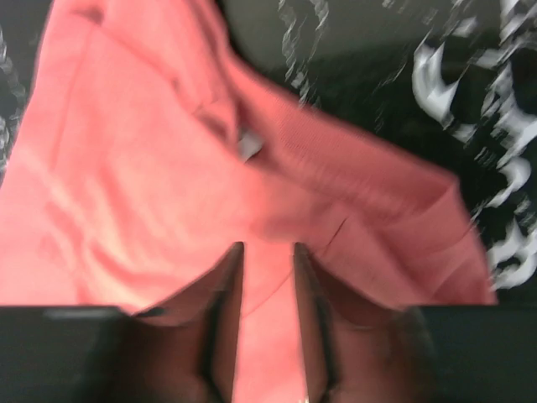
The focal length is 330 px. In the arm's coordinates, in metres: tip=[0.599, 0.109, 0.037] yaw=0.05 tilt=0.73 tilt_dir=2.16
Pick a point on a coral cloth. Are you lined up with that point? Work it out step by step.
Coral cloth: pixel (129, 189)
Spot straight below the gripper: (277, 240)
Offset right in the image ≈ -0.092 m
Offset up in the image ≈ 0.019 m
Image right, in the arm's axes = (cos(yaw), sin(yaw)) = (cos(0.05), sin(0.05)) = (0.999, 0.050)
Image up, in the arm's axes = (-sin(yaw), cos(yaw)) = (-0.050, 0.999)
Move = offset right · image right + offset up · image up = -0.092 · (0.999, 0.050) + 0.019 · (-0.050, 0.999) = (-0.093, 0.014) m
Target = tip + move = (0.599, 0.109) + (-0.093, 0.014) = (0.506, 0.123) m
Distance to move = √((-0.093)² + 0.014²) = 0.094 m
Lined up (within 0.02 m)? 0.094 ≥ 0.02, so no
